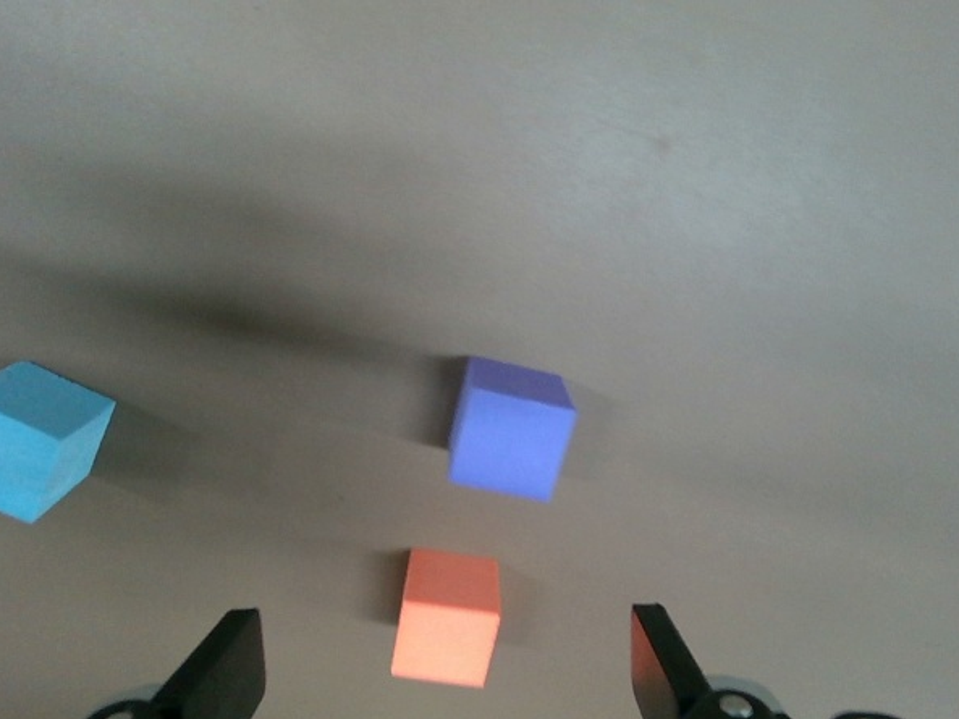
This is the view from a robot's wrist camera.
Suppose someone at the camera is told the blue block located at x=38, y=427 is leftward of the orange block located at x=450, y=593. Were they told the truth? Yes
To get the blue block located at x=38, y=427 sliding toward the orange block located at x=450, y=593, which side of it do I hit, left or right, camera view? Left
